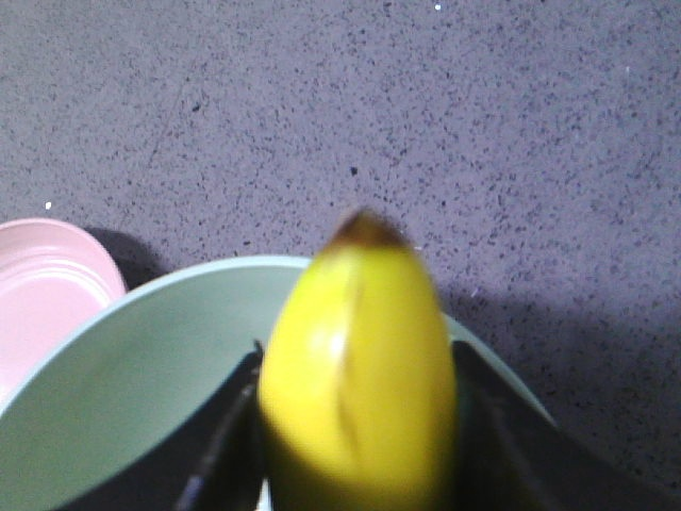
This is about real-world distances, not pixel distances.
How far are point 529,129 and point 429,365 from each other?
20.4 cm

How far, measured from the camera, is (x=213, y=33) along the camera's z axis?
379 mm

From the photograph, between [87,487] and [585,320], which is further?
[585,320]

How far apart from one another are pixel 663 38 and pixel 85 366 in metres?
0.30

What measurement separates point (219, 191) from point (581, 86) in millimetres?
205

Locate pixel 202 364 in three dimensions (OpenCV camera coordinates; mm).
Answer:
(-54, 45, 197)

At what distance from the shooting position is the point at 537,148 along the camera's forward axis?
0.26 meters

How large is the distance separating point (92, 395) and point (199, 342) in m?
0.04

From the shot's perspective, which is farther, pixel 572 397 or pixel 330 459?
pixel 572 397

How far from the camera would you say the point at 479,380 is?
0.310ft

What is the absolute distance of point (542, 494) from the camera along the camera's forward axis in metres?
0.06

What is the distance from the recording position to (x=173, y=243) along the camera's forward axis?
0.995ft

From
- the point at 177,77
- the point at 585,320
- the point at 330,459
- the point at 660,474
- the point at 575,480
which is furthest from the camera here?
the point at 177,77

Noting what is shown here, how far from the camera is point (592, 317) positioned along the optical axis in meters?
0.22

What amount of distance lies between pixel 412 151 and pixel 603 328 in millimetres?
128

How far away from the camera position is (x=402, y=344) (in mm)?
93

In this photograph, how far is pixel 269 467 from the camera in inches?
3.83

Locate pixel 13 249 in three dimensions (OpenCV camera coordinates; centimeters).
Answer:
(-20.0, 0.3, 31.8)

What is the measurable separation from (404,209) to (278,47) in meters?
0.16

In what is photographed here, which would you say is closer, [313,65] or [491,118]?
[491,118]

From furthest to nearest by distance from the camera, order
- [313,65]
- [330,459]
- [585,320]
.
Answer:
[313,65]
[585,320]
[330,459]

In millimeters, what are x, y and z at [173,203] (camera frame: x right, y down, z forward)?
(-104, -25, 317)

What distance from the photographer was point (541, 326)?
22.2 cm
